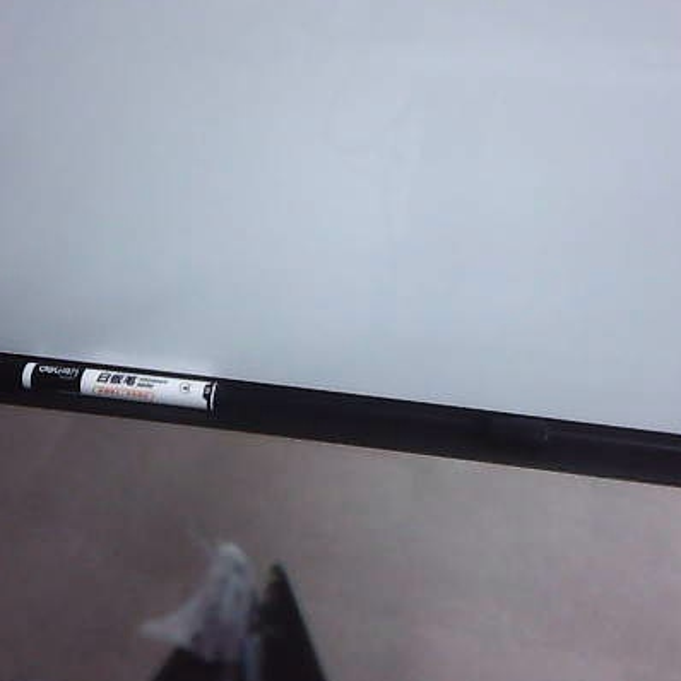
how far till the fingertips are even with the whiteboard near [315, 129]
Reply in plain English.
About 11.6 in, forward only.
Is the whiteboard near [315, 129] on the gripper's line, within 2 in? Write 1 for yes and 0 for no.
1
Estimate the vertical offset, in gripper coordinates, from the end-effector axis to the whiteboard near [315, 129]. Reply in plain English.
Move 1.4 in down.
